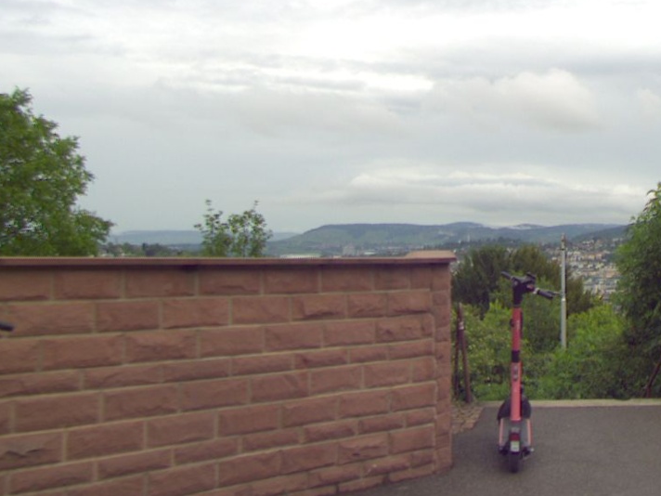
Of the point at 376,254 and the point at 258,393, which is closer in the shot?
the point at 258,393

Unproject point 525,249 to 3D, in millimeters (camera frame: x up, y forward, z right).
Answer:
(-68, 52815, 11464)

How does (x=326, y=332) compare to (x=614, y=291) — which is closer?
(x=326, y=332)

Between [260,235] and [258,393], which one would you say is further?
[260,235]

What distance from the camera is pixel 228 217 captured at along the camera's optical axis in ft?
109

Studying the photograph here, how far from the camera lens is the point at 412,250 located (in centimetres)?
639

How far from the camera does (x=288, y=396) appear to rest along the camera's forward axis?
524cm

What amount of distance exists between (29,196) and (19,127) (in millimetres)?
4462

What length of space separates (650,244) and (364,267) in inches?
229

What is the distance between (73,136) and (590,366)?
18974mm

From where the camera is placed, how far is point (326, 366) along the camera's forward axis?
17.8 feet

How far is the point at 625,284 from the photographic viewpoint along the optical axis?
34.9 ft

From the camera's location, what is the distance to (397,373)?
5.75 m

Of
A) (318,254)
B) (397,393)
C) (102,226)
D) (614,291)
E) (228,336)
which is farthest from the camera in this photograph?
(102,226)

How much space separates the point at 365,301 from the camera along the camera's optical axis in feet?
18.4

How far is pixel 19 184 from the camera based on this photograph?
27.7 m

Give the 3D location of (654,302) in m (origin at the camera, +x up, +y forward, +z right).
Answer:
(-0.62, 10.52, 3.83)

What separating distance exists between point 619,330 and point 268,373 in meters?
9.30

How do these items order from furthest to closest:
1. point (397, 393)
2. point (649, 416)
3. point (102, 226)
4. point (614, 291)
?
point (102, 226), point (614, 291), point (649, 416), point (397, 393)

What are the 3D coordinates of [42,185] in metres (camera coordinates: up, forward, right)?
(1.66, 26.67, -7.87)

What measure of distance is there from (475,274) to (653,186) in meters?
41.6

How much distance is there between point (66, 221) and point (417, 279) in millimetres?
23473

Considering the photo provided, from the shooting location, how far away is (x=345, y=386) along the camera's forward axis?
5522 mm
